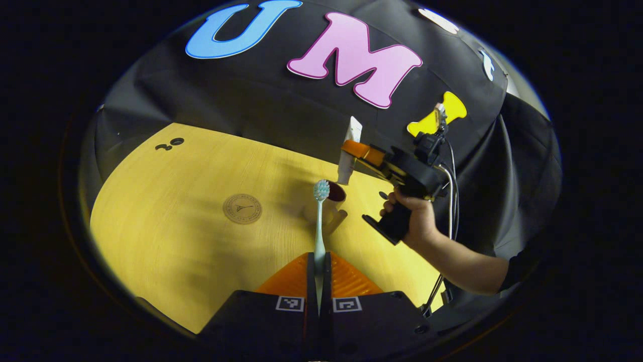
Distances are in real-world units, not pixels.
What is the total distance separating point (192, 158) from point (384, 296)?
0.529m

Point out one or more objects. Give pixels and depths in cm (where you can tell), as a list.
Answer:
- round brown coaster (242, 208): 33.3 cm
- wooden desk (166, 211)
- white toothpaste tube (346, 168)
- cable (451, 201)
- pale blue toothbrush (320, 221)

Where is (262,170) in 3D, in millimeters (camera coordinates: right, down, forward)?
(-179, -49, 467)

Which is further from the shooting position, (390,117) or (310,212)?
(390,117)

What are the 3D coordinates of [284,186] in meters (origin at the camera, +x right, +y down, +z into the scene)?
(-0.108, 0.006, 0.458)

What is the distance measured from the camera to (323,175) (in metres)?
0.601

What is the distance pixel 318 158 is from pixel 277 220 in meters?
0.385

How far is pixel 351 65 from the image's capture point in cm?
34.2

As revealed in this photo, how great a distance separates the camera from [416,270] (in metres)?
0.334

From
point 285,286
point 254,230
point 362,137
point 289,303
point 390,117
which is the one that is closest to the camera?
point 289,303

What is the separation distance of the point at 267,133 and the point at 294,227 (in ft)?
1.284

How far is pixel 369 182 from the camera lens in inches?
28.16

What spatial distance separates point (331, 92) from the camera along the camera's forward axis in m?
0.426

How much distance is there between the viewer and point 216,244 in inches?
9.38

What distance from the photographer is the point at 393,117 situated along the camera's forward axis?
50.6cm

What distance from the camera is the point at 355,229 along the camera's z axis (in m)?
0.439

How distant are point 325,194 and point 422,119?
0.610 meters

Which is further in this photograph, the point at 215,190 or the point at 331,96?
the point at 331,96
